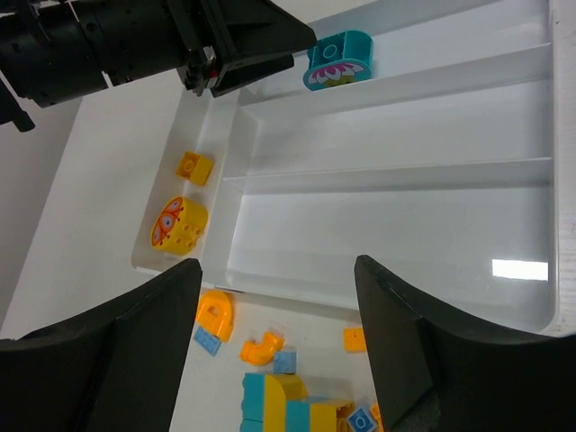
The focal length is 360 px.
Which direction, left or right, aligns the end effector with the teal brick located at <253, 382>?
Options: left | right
left
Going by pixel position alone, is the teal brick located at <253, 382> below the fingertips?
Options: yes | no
yes
